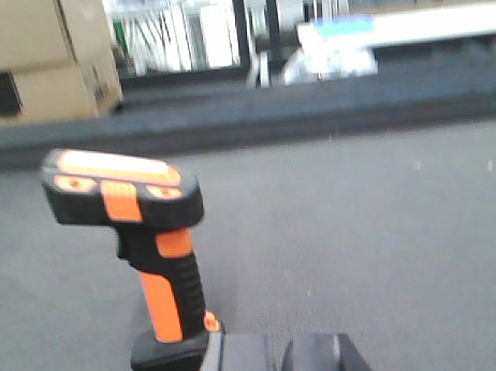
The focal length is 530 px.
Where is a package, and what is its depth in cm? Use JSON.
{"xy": [75, 90], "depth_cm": 91.3}
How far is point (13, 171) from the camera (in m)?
0.932
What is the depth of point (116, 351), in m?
0.463
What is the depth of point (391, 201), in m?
0.661
